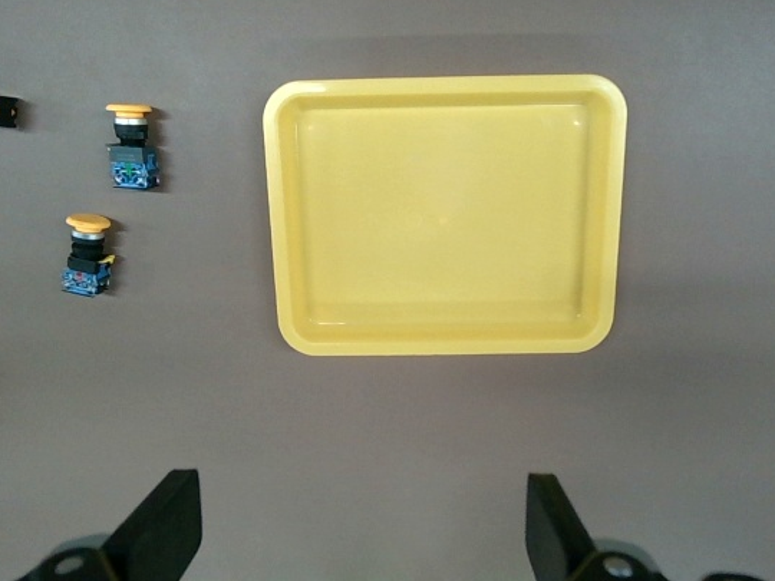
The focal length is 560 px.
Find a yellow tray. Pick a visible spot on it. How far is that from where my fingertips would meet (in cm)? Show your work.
Where the fingertips would meet: pixel (370, 486), depth ≈ 16.4 cm
Yellow tray: pixel (447, 83), depth ≈ 50.2 cm
Ahead = object depth − fingertip depth = 50.2 − 16.4 = 33.8 cm
Right of the fingertips ≈ 4.7 cm
Down from the fingertips ≈ -24.2 cm
Straight-line distance = √(ahead² + right² + down²) = √(33.8² + 4.7² + (-24.2)²) = 41.8 cm
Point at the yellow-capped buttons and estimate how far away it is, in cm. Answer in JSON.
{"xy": [86, 253], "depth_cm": 54.5}
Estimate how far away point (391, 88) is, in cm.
50.3
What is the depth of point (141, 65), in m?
0.530
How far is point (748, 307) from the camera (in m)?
0.567
